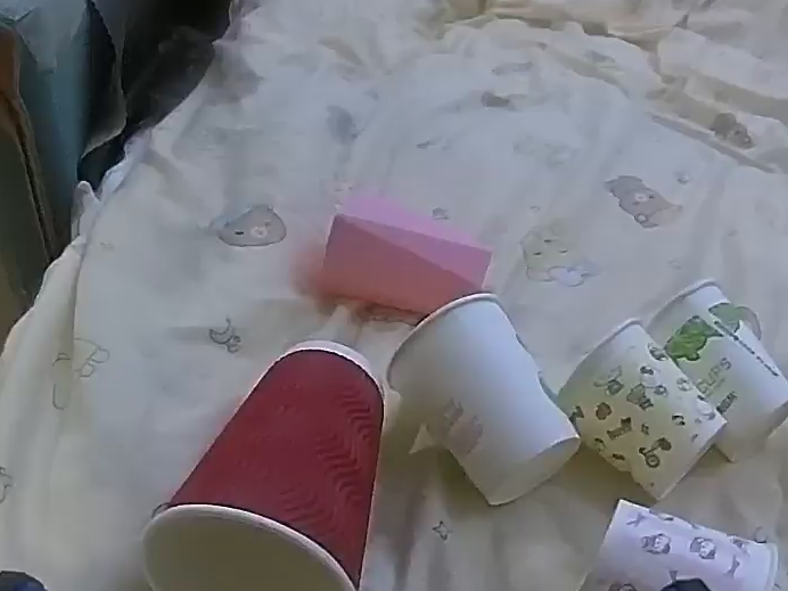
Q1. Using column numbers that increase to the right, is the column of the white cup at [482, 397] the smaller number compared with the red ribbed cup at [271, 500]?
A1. no

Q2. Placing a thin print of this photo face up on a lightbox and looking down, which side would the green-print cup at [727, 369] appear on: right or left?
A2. right

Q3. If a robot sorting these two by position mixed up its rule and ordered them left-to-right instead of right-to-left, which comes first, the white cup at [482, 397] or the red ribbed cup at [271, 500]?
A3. the red ribbed cup

